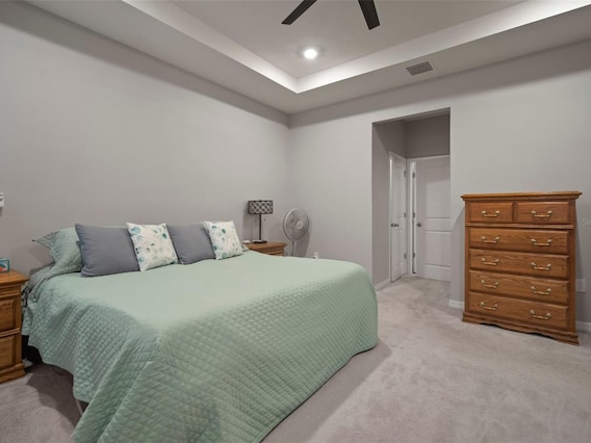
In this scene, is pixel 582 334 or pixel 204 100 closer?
pixel 582 334

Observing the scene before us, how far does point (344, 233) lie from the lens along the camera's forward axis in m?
4.40

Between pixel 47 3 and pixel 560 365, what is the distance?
15.1 feet

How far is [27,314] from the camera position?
6.72 ft

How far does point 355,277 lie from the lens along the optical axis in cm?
239

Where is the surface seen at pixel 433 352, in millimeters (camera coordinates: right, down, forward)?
(1055, 1002, 2427)

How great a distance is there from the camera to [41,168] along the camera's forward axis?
7.88ft

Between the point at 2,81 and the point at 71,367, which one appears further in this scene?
the point at 2,81

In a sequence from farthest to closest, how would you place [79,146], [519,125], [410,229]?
1. [410,229]
2. [519,125]
3. [79,146]

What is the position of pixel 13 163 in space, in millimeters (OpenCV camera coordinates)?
(-2111, -432, 2261)

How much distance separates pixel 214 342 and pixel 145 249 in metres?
1.42

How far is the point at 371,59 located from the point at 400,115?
815mm

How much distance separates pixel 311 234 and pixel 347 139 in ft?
4.81

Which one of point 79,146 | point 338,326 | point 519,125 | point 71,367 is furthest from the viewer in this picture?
point 519,125

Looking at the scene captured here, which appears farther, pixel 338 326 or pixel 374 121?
pixel 374 121

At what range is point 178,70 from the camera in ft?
11.1

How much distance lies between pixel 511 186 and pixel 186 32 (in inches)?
136

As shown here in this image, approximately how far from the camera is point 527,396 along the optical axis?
184 cm

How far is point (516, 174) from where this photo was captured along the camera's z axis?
3200 mm

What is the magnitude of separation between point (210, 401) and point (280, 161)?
3.93 m

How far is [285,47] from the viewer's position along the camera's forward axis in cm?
332

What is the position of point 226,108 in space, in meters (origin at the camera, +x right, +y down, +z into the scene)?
(-0.88, -1.43, 3.92)

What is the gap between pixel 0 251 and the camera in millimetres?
2207
